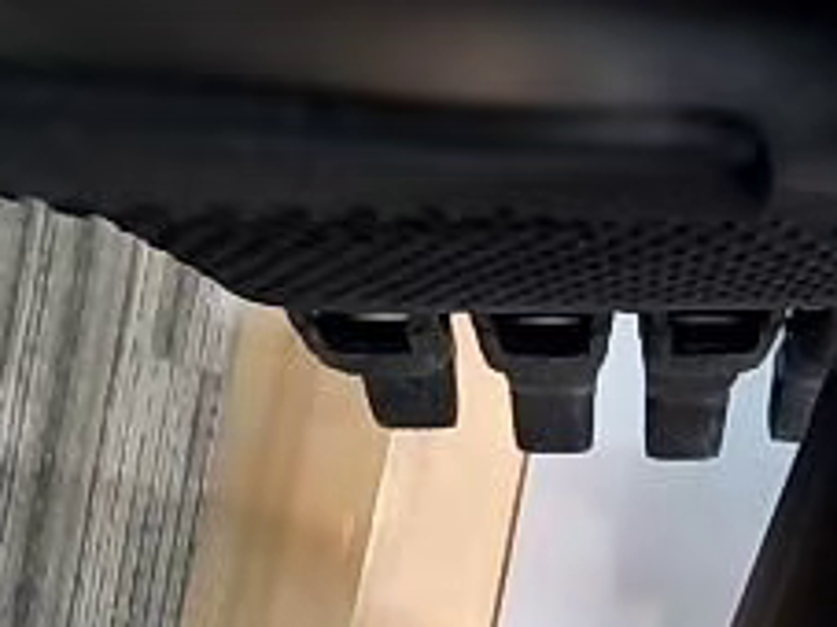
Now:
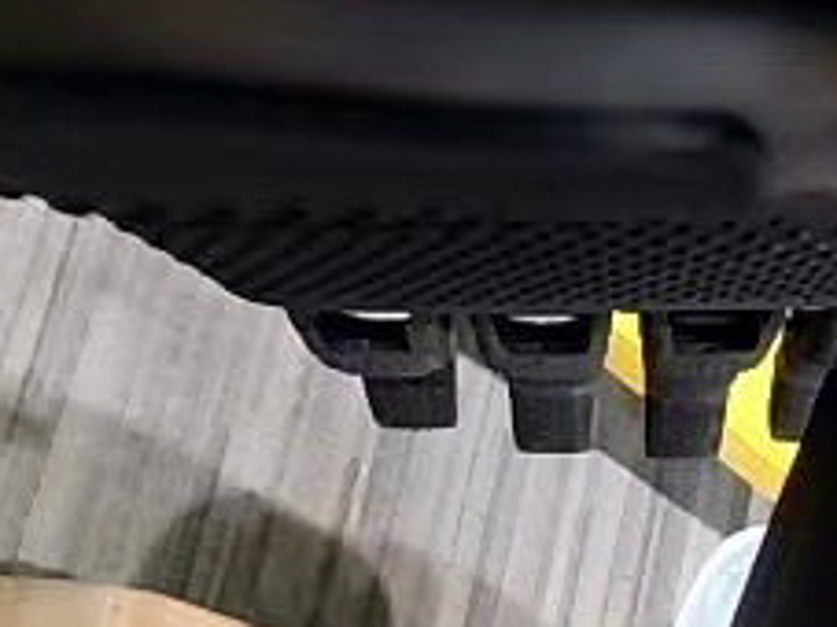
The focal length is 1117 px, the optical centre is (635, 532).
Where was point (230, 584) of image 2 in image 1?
hidden
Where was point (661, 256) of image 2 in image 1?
on the gripper
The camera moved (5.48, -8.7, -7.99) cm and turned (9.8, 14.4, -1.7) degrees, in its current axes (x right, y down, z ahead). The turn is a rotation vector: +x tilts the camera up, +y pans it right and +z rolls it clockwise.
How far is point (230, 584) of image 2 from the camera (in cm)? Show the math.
In image 1: hidden, so can't triangulate
Estimated depth ≈ 70.4 cm
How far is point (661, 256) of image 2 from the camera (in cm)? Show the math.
In image 1: it moves with the camera, so can't triangulate
Estimated depth ≈ 8.8 cm
